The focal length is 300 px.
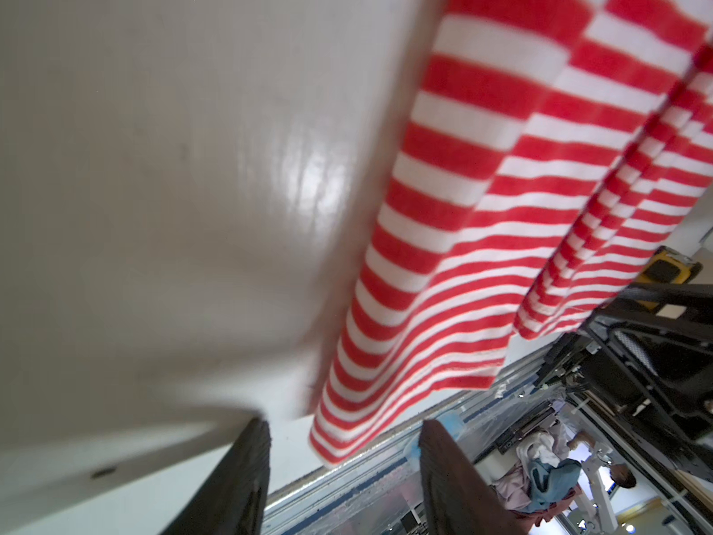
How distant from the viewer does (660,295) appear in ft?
0.653

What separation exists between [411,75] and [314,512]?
23.3cm

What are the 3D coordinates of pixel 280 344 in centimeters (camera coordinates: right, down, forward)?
(-2.0, 1.9, 7.9)

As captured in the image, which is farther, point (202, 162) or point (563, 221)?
point (563, 221)

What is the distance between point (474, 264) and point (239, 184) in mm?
68

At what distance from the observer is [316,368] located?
96 mm

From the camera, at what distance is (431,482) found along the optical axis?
0.084 m

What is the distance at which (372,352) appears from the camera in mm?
74

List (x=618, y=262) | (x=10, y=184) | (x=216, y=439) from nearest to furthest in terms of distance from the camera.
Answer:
(x=10, y=184), (x=216, y=439), (x=618, y=262)

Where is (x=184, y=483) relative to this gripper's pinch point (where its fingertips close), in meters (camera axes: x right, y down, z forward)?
(-0.053, 0.017, 0.003)

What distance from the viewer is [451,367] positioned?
124mm

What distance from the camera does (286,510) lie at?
16.3cm

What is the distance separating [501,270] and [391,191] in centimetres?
5.8

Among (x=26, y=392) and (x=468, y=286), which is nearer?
(x=26, y=392)

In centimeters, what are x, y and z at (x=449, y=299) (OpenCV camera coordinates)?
(2.8, 0.9, 9.1)

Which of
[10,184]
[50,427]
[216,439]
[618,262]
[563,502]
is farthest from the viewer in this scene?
[563,502]

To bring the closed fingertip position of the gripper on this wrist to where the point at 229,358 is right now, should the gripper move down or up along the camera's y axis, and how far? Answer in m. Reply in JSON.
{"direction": "up", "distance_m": 0.029}

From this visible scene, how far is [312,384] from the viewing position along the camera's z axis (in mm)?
101

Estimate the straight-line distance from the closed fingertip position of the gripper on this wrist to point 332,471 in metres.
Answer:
0.088

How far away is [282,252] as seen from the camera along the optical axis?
0.200 feet

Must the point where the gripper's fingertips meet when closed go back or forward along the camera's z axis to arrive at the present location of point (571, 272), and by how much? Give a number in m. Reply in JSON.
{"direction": "forward", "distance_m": 0.031}

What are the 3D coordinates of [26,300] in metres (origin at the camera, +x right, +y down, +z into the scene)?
(-0.049, 0.005, 0.042)

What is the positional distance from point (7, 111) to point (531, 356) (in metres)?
0.334

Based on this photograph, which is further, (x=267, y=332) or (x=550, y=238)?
(x=550, y=238)

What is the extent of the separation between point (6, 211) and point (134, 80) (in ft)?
0.072

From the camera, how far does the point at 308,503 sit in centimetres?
17.6
